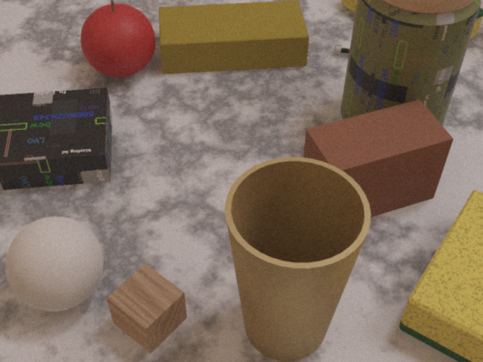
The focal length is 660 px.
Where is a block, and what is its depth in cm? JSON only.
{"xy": [147, 308], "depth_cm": 37.6}
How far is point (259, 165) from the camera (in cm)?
34.1
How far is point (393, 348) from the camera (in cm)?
39.1
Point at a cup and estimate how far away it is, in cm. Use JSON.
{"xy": [293, 230], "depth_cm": 37.8}
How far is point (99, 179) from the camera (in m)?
0.477
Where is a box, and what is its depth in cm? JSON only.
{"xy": [232, 37], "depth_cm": 55.1}
